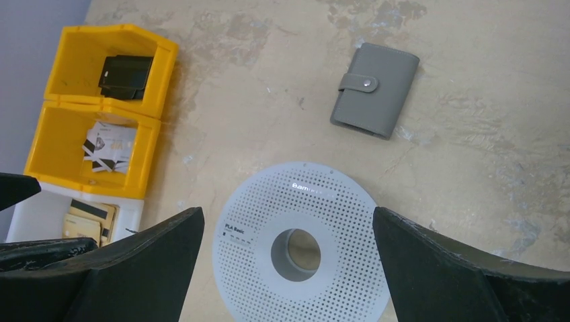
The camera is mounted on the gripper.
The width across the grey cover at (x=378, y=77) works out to 7.9 centimeters.
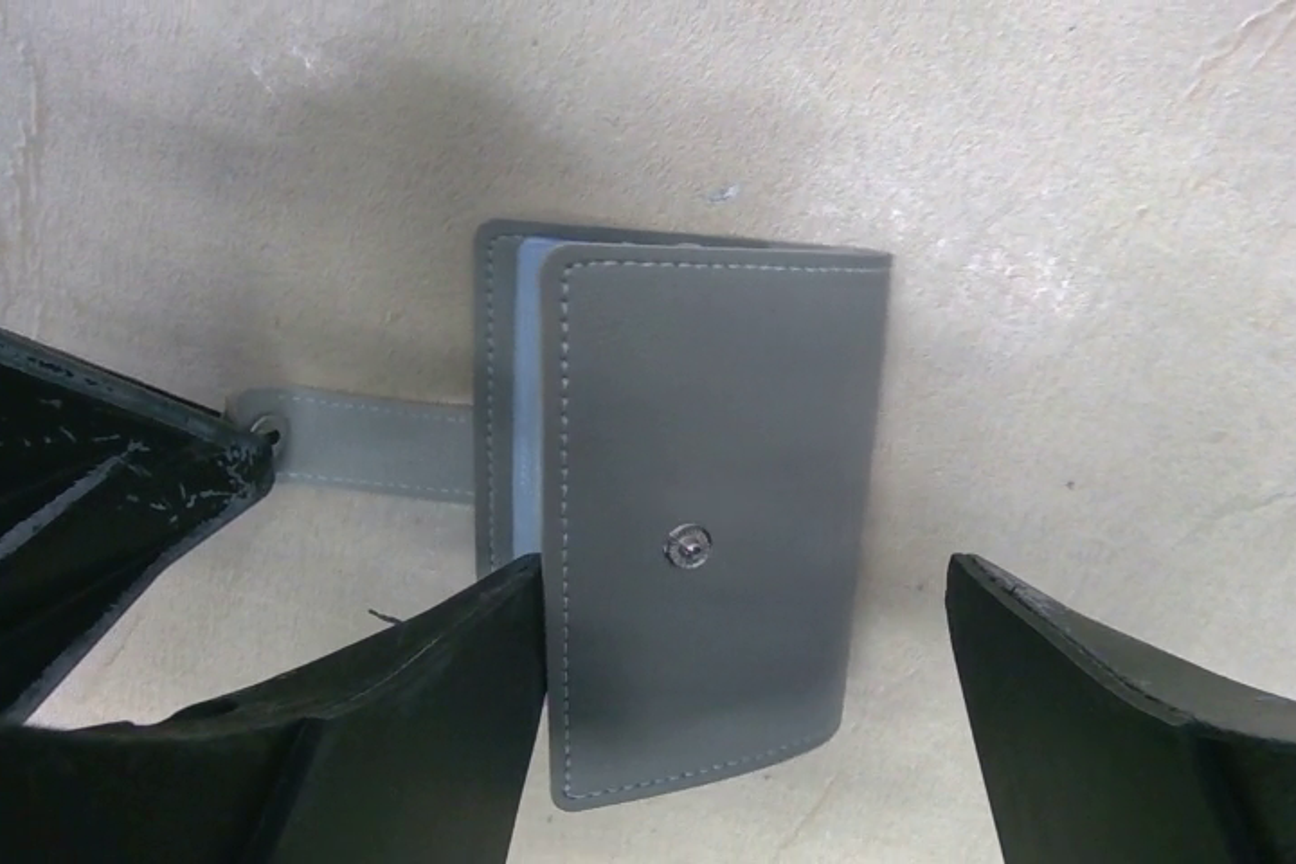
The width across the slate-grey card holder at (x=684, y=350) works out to 8.6 centimeters.
